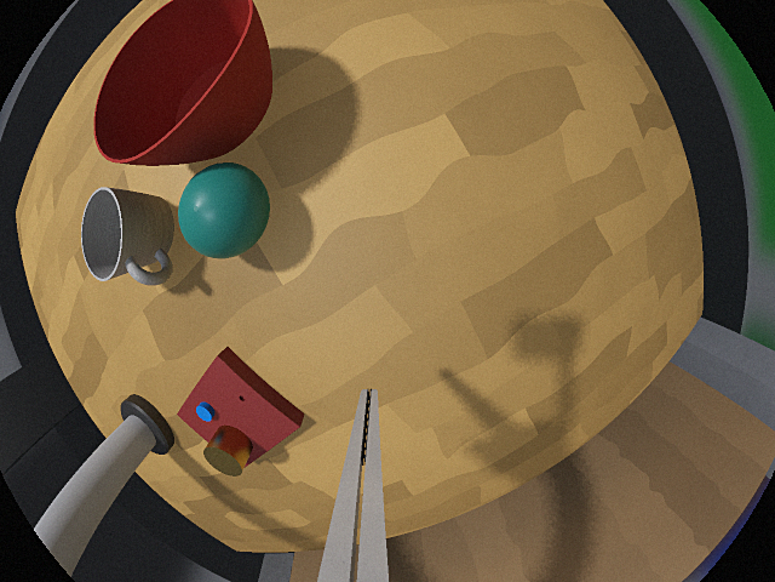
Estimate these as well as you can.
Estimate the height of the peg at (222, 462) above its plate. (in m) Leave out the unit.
0.032
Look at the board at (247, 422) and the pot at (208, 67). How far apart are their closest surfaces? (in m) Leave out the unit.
0.151
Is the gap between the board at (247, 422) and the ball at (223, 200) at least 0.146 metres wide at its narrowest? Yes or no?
no
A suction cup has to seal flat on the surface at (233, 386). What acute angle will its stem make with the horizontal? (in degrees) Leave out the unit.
90
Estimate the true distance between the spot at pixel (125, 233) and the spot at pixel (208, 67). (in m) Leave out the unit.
0.164
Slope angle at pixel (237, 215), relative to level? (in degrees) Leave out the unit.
49
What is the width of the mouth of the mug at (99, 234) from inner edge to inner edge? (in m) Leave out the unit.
0.067
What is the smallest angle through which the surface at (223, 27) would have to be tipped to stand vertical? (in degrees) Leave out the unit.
12
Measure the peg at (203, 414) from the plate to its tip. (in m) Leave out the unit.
0.008
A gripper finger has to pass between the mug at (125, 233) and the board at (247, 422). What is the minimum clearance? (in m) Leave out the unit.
0.074
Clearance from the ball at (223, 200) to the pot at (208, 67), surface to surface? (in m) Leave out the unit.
0.011
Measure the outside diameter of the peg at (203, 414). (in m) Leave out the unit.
0.018
